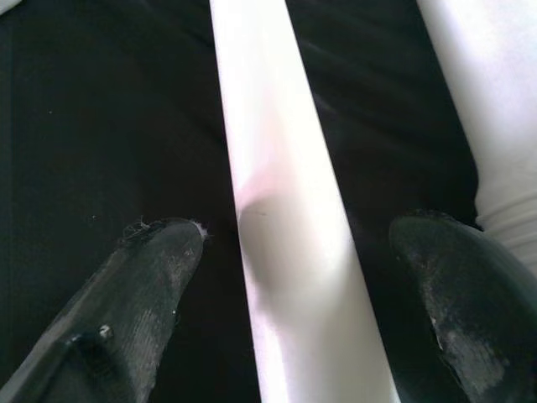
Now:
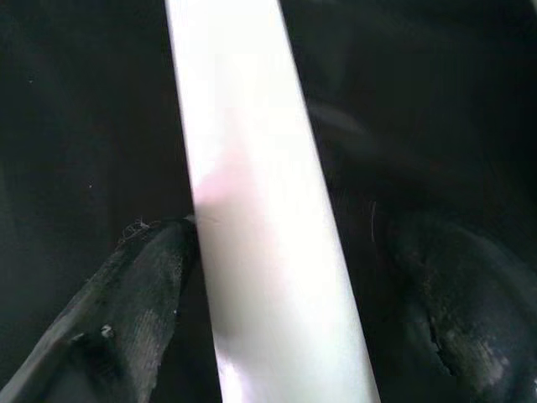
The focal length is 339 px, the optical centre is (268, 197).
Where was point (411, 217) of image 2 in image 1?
on the gripper
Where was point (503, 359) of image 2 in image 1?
on the gripper
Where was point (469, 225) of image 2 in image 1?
on the gripper
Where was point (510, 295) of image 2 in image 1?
on the gripper
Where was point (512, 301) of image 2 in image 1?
on the gripper
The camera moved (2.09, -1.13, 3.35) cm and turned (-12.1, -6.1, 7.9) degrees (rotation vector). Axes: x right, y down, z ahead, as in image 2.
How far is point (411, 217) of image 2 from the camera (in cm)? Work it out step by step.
Match in image 1: it moves with the camera, so can't triangulate
Depth ≈ 9.0 cm
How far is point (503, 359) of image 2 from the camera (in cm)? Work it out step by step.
Match in image 1: it moves with the camera, so can't triangulate
Depth ≈ 5.8 cm
